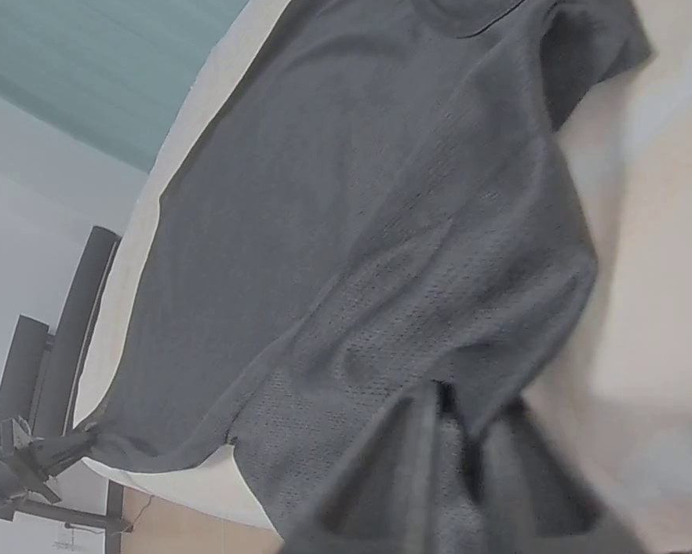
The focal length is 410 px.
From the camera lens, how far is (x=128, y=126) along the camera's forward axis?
7.244 ft

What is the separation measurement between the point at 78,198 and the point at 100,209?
146 mm

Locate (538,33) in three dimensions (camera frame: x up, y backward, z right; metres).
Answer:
(0.064, -0.086, 0.050)

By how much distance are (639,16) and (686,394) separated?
0.104m

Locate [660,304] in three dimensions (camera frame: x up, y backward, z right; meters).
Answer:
(-0.009, -0.070, 0.064)

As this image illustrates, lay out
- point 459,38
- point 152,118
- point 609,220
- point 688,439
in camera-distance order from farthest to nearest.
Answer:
point 152,118 → point 459,38 → point 609,220 → point 688,439

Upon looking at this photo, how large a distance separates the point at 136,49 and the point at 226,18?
0.517 metres

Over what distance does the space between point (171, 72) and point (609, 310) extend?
228.4 cm

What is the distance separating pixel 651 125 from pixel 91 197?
2.792 m

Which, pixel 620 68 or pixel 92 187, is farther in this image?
pixel 92 187

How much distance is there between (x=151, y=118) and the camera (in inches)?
85.35

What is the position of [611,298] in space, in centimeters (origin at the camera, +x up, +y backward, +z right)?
(-0.7, -8.0, 5.8)

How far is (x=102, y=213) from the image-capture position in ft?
7.716

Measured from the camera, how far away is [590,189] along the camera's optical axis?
89 millimetres

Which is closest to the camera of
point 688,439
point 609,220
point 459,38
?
point 688,439

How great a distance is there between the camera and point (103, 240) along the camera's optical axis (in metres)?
2.324

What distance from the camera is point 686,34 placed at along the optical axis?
69 millimetres

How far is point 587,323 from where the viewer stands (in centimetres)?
8.4

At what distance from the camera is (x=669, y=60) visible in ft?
0.240

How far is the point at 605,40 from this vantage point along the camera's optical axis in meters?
0.081

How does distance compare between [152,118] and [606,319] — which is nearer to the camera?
[606,319]

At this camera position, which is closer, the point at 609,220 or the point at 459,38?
the point at 609,220

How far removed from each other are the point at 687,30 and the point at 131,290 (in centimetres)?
76.9
